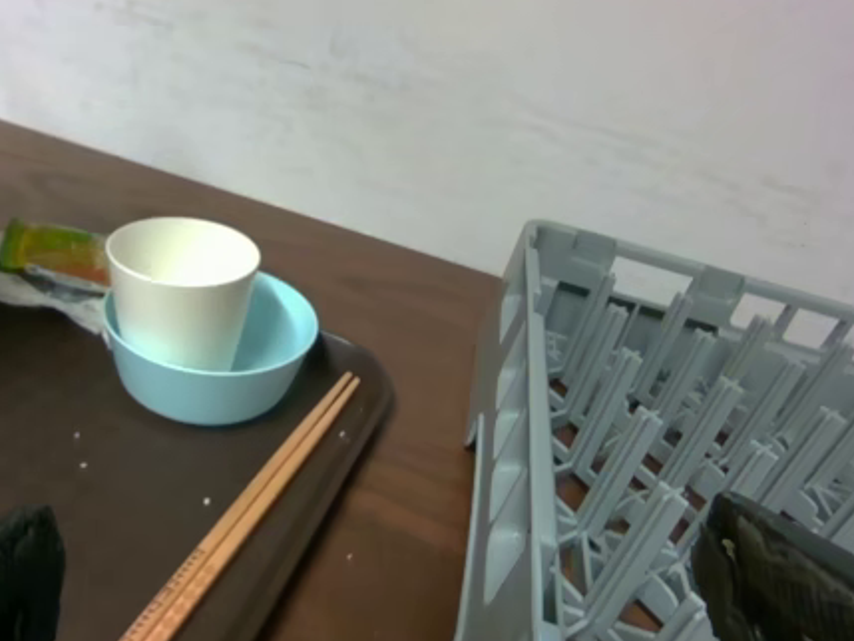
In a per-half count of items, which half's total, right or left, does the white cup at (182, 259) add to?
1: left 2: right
1

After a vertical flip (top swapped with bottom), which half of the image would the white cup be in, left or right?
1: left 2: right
1

